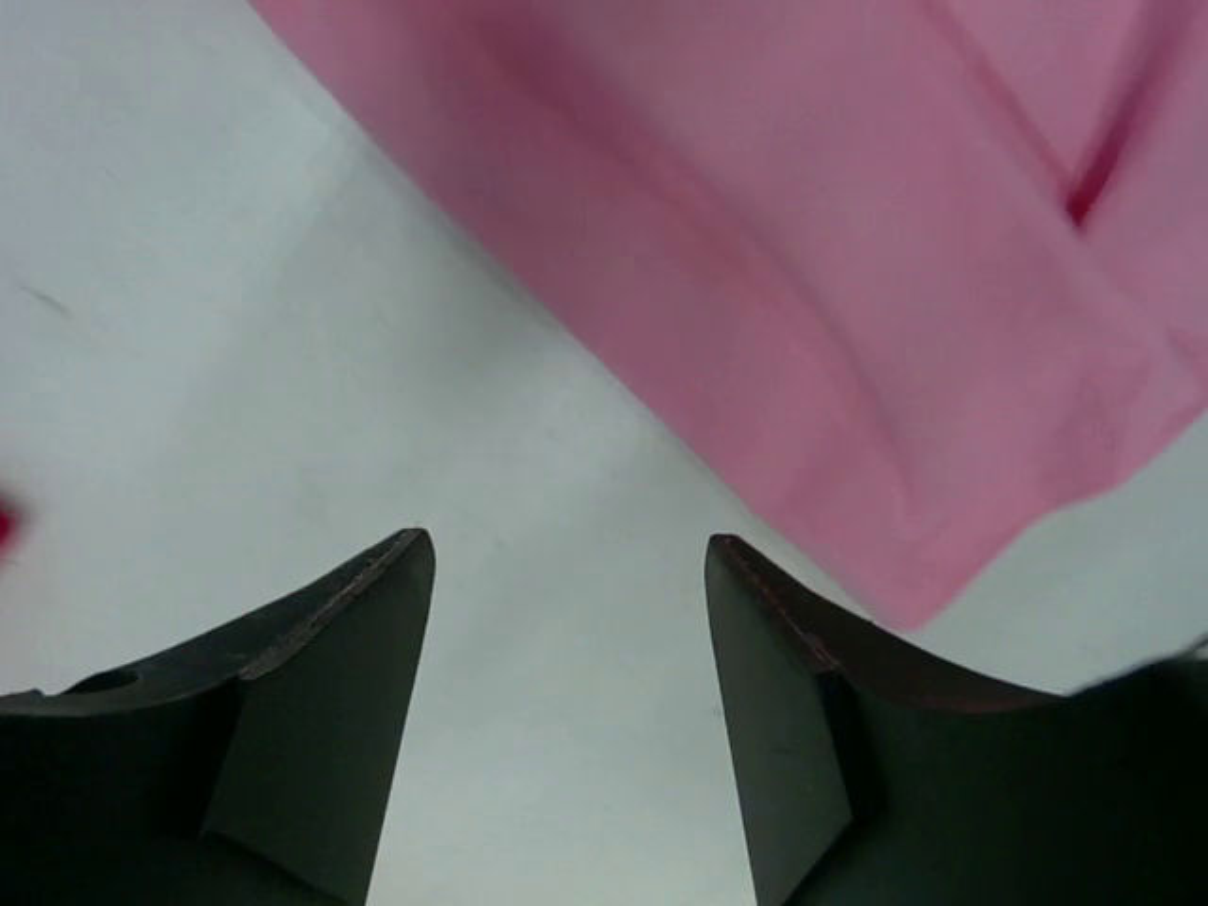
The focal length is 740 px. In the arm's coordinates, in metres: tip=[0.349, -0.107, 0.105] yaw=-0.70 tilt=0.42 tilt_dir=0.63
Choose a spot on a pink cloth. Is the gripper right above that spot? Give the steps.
Pink cloth: at (882, 244)
Going straight down, the gripper lands at: (549, 395)
Error right in the image ≈ 0.095 m
Error up in the image ≈ 0.044 m
Image right, in the arm's axes = (cos(yaw), sin(yaw)) = (cos(-0.70), sin(-0.70)) = (0.765, -0.644)
Image up, in the arm's axes = (-sin(yaw), cos(yaw)) = (0.644, 0.765)
Move = error right × image right + error up × image up = 0.095 × (0.765, -0.644) + 0.044 × (0.644, 0.765) = (0.101, -0.028) m
New position = tip + move = (0.349, -0.107) + (0.101, -0.028) = (0.450, -0.135) m
Distance to move = √(0.101² + (-0.028)²) = 0.105 m
Lined up (within 0.02 m)? 0.105 ≥ 0.02, so no
